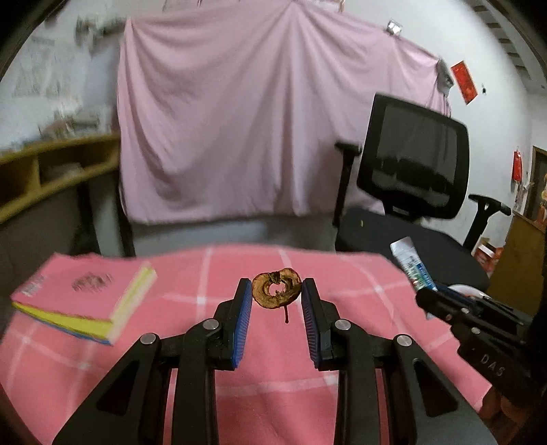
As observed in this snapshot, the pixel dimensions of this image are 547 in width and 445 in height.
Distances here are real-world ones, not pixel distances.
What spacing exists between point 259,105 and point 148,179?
1.984 ft

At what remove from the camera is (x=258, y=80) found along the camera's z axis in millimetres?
751

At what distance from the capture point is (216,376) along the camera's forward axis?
0.428ft

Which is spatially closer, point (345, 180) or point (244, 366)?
point (244, 366)

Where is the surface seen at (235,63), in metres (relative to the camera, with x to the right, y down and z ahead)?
(-0.172, -0.739, 0.700)

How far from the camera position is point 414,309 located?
208 mm

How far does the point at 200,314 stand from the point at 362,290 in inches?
7.49

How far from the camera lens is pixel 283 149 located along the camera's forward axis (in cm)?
87.3

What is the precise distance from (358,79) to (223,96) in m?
0.665

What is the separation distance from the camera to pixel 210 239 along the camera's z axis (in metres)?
1.052

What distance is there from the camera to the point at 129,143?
2.361 feet

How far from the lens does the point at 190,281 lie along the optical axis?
230 mm

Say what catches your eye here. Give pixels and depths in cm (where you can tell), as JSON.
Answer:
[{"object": "pink sheet", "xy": [256, 130], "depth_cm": 84.4}, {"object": "brown dried fruit ring", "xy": [276, 288]}, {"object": "sachet", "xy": [410, 263], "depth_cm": 15.9}, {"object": "black office chair", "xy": [410, 178], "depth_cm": 68.5}, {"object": "pink checked tablecloth", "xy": [274, 370], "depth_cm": 14.3}]

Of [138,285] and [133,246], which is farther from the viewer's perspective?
[133,246]

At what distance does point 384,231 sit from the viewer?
53.8 centimetres

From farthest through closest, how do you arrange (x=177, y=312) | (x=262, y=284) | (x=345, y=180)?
(x=345, y=180), (x=177, y=312), (x=262, y=284)

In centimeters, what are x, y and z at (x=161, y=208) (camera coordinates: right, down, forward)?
(-54.4, -10.8, 90.3)

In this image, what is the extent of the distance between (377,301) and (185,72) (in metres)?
1.043
